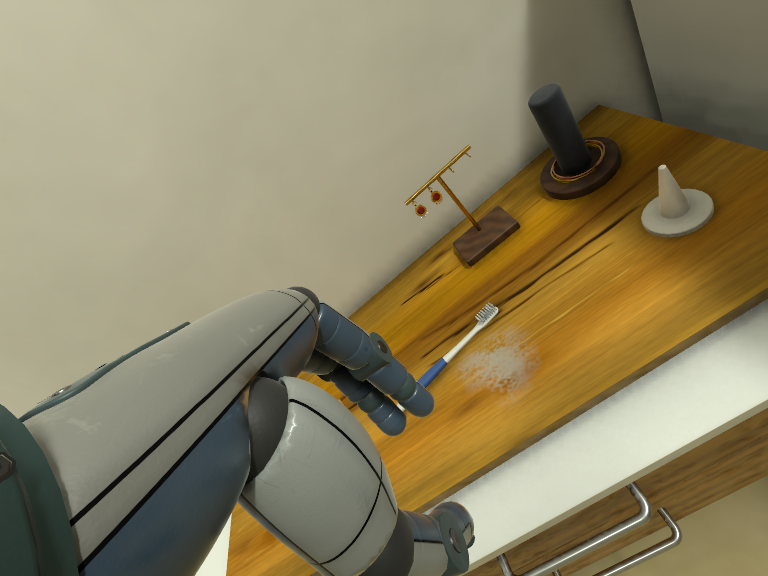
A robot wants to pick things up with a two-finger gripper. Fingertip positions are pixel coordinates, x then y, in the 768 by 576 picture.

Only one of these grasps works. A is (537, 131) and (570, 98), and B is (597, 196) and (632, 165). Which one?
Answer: A

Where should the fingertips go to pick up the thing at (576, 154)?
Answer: [[530, 129], [578, 100]]

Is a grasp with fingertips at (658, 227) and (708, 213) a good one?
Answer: No

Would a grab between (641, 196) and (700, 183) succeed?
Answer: Yes

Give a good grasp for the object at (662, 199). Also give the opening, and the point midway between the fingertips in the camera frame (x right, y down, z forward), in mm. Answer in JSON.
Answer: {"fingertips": [[648, 196], [692, 182]], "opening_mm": 35, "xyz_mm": [281, -97, 365]}

